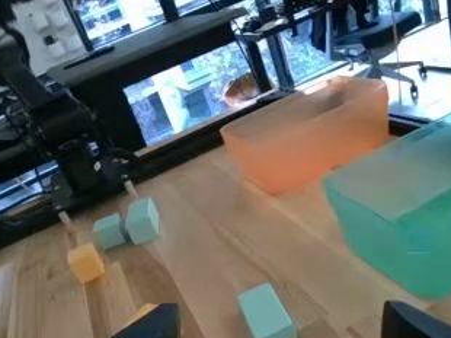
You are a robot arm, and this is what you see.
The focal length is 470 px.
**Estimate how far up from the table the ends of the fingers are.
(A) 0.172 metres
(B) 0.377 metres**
A

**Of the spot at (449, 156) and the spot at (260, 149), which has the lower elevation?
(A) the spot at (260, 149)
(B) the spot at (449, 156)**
B

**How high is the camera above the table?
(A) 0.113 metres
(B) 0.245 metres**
B

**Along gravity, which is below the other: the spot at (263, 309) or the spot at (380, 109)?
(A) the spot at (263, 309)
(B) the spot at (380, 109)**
A

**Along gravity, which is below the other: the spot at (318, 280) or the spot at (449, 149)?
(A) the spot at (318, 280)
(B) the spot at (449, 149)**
A

